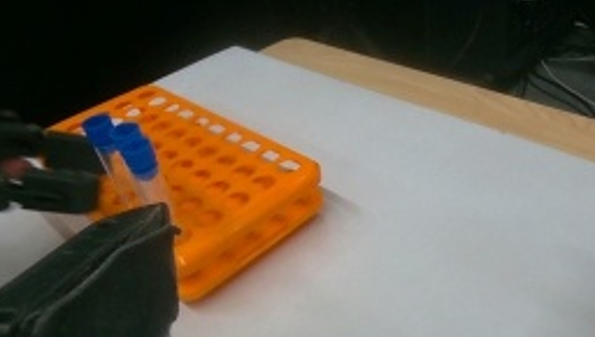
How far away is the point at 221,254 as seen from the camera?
32.7cm

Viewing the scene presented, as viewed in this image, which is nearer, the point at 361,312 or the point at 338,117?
the point at 361,312

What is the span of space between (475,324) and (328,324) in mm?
87

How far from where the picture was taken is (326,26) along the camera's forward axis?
174.5 cm

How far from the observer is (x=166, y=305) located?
87mm

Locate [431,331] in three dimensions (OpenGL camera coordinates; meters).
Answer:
(0.077, -0.094, -0.281)

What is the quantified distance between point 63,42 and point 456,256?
3.395 feet

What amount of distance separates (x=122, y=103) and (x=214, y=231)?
0.229 m

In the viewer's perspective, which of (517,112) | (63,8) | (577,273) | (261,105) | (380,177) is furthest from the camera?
(63,8)

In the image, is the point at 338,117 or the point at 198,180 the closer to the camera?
the point at 198,180

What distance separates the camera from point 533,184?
1.204 feet

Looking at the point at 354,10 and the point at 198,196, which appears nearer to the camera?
the point at 198,196

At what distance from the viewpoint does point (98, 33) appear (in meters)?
1.178

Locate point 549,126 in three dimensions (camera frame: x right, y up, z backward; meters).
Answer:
(0.243, 0.041, -0.461)

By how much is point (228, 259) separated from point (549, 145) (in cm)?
30.4

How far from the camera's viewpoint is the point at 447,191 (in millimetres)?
379

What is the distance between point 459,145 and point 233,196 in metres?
0.203

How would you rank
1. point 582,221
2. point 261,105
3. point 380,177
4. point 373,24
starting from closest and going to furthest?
point 582,221 < point 380,177 < point 261,105 < point 373,24

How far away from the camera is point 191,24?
4.508 ft

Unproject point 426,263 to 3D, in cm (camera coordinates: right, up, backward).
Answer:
(8.5, -6.3, -32.3)

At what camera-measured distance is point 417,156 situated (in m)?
0.424

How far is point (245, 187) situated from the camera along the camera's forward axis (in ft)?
1.143

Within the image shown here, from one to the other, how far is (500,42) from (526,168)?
136.8 cm
